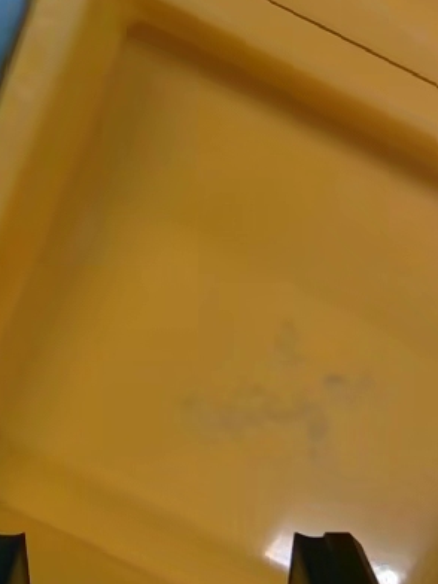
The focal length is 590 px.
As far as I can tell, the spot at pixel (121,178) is 27.0 cm from the camera.
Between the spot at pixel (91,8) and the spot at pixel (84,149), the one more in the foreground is the spot at pixel (91,8).
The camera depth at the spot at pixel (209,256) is 28.2 cm.
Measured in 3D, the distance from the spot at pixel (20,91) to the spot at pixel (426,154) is 16.0 cm.
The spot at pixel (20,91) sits 19.8 cm from the camera.
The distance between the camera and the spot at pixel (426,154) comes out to 24.3 cm.
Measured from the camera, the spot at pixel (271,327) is 29.3 cm away.
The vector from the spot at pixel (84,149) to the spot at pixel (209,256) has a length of 7.7 cm.
